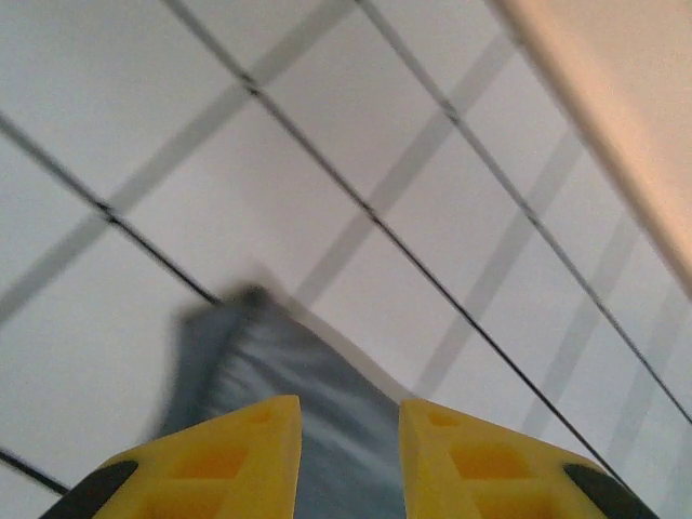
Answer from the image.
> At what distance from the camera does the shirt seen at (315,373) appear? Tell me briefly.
Maybe 23.5 centimetres.
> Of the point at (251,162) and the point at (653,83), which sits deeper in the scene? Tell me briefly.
The point at (653,83) is further away.
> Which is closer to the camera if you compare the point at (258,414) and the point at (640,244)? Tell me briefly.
The nearer one is the point at (258,414).
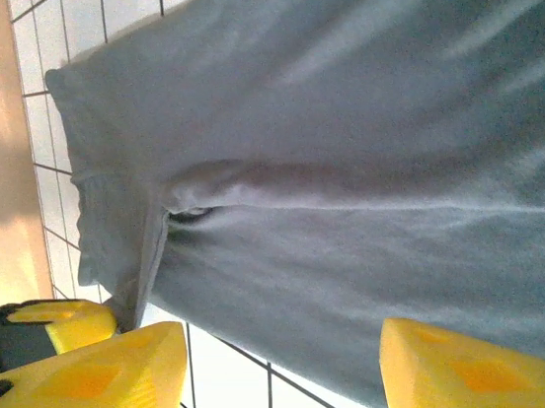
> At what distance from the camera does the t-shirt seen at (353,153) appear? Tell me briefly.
Maybe 18.2 centimetres.
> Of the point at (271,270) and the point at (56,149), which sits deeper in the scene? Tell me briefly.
The point at (56,149) is further away.
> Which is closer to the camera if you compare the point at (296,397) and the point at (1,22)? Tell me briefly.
The nearer one is the point at (296,397).
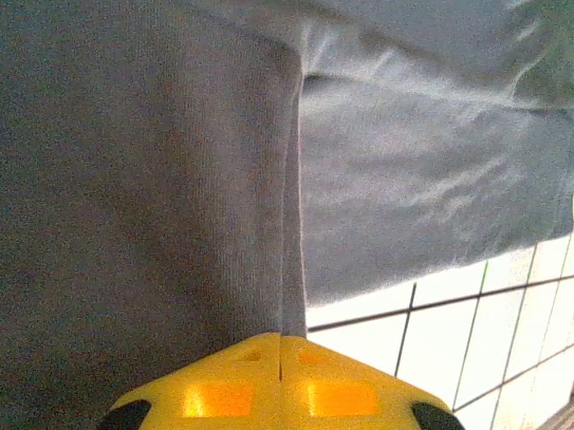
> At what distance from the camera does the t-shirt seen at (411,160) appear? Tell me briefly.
Maybe 22.5 centimetres.
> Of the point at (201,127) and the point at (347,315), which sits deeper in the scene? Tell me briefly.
The point at (347,315) is further away.
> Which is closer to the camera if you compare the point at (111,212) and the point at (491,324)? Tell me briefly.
The nearer one is the point at (111,212).
